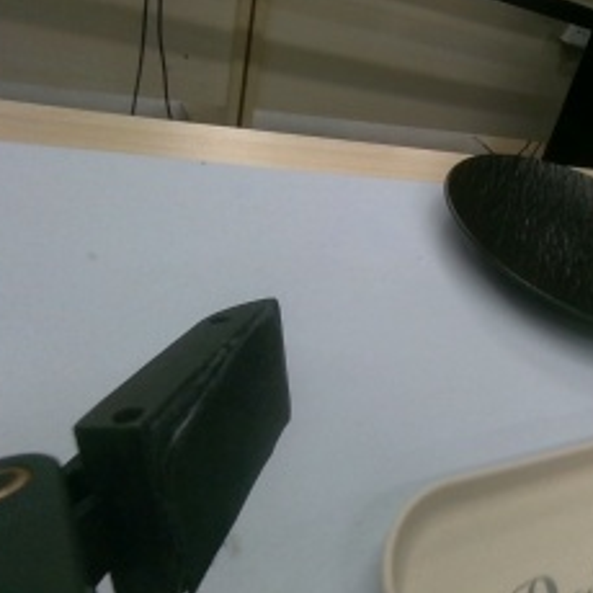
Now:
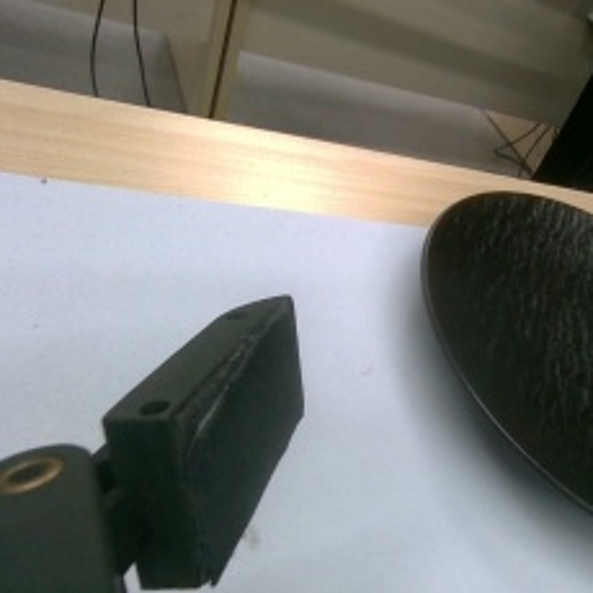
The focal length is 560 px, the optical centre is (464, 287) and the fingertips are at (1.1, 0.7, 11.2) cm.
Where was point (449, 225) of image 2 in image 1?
[458, 173]
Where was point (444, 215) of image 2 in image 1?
[452, 170]
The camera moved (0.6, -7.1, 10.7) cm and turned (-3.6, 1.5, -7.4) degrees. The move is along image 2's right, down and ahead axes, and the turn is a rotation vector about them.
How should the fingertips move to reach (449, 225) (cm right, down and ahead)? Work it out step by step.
Match in image 1: (458, 173)
Lens distortion: small
Corrected for the turn = (458, 173) rotated by (3.6, -1.5, 7.4) degrees = (460, 135)
Shift in y = 135 − 225 = -90 px
Pixels from centre = 135 − 287 = -152 px
Depth = (focal length × move down − pixels from centre × move ahead) / shift = (560 × (-7.1) − (-152) × 10.7) / (-90) = (-3976 − (-1626.4)) / (-90) = -2349.6 / (-90) = 26.1 cm
Right of the camera = (x − centre x) × depth / focal length = (449 − 464) × 26.1 / 560 = -0.7 cm
Down from the camera = (y − centre y) × depth / focal length = (225 − 287) × 26.1 / 560 = -2.9 cm
Offset = (right, down, depth) − fingertips = (-0.7, -2.9, 26.1) − (1.1, 0.7, 11.2) = (-1.8, -3.6, 14.9) cm
Would the fingertips close on that exact spot? no
